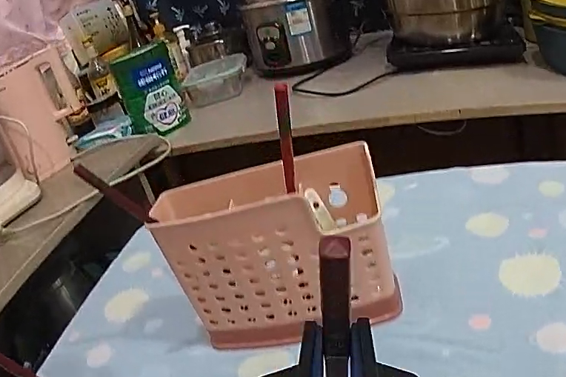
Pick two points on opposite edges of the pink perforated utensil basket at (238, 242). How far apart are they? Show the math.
Real size ≈ 15.9 cm
Opposite edges: (253, 168), (295, 341)
Size in the image = sqrt((295 - 253)^2 + (341 - 168)^2) = 178 px
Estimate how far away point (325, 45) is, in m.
1.005
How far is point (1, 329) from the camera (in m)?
0.729
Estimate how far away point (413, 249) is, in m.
0.479
